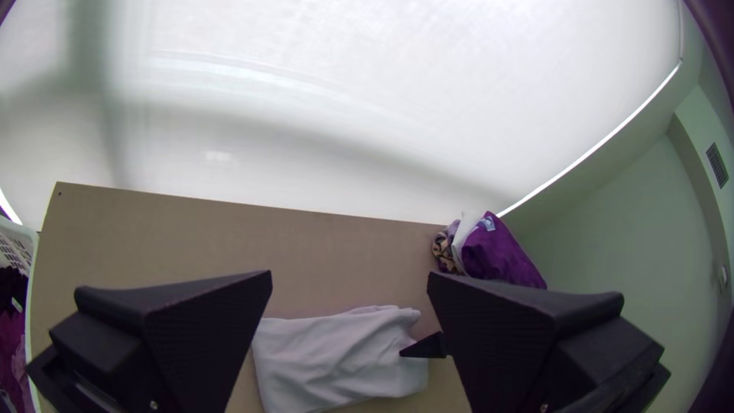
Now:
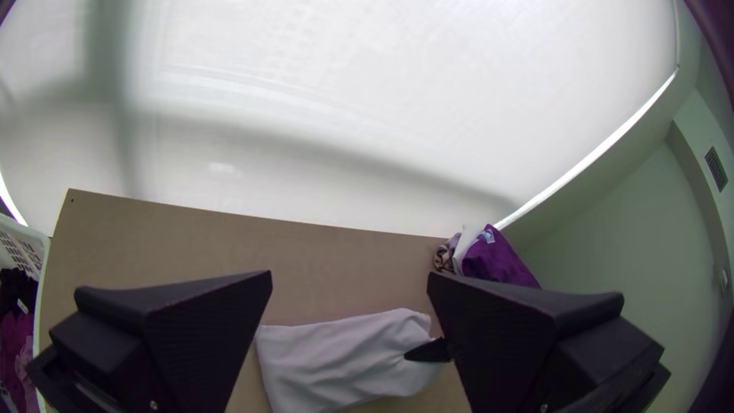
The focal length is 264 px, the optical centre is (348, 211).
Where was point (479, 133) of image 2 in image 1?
[480, 118]
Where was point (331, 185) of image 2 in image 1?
[326, 171]
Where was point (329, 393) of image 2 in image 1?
[323, 392]
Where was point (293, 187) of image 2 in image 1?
[287, 174]
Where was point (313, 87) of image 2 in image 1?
[305, 69]
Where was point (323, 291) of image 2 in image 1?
[318, 281]
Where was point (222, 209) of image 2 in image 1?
[215, 197]
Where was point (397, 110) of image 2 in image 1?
[394, 93]
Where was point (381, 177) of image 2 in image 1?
[378, 163]
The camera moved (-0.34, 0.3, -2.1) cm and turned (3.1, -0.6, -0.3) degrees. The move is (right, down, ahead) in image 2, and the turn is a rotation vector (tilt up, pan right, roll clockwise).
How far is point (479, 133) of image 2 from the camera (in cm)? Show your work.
In image 1: (480, 118)
Lens distortion: too large to triangulate
Estimated depth ≈ 53.6 cm
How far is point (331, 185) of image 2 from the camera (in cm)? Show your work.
In image 1: (326, 171)
Lens distortion: small
With the camera's turn undone = (326, 171) rotated by (-3.1, 0.6, 0.3) degrees = (329, 185)
Shift in x = 329 − 331 = -2 px, too small to triangulate
Estimated depth ≈ 60.7 cm
